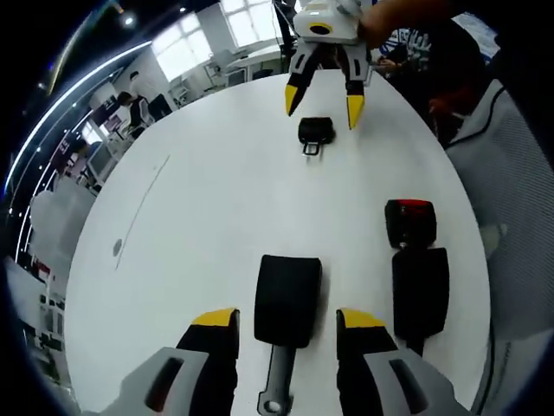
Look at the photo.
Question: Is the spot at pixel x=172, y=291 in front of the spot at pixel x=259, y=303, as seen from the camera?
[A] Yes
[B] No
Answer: B

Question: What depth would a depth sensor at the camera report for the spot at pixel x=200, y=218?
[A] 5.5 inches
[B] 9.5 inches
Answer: B

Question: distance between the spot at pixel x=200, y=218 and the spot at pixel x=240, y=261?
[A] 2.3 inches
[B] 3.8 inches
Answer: B

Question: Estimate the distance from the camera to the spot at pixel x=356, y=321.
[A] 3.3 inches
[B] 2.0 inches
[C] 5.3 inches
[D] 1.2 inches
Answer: A

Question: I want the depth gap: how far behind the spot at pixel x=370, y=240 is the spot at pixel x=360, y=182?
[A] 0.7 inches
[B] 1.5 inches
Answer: B

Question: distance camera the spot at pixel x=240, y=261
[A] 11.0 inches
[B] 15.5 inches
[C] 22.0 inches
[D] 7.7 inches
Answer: D

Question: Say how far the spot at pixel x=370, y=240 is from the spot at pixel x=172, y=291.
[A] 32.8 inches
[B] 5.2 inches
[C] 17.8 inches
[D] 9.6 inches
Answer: D

